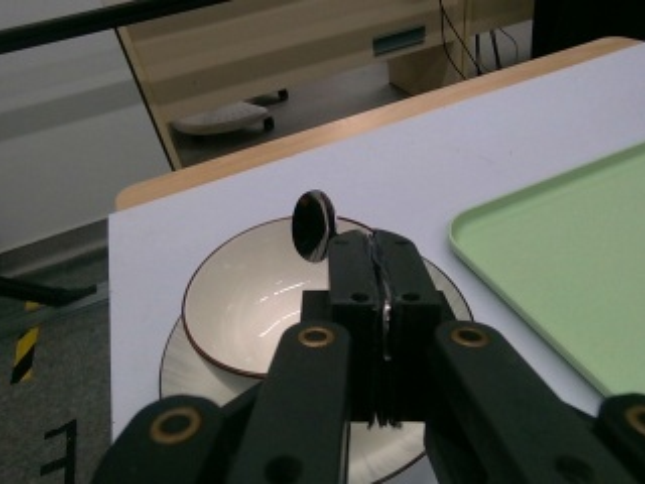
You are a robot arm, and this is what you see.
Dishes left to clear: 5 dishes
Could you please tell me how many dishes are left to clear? 5 dishes.
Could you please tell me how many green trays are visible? One.
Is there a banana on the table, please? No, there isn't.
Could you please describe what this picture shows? A black robotic gripper holds a shiny spoon above a cream-coloured bowl with a dark rim, resting on a plate on a white table beside a green tray.
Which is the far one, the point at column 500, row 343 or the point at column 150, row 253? point at column 150, row 253
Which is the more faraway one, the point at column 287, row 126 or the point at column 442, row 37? point at column 287, row 126
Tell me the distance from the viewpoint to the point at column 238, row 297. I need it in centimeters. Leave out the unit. 25.6
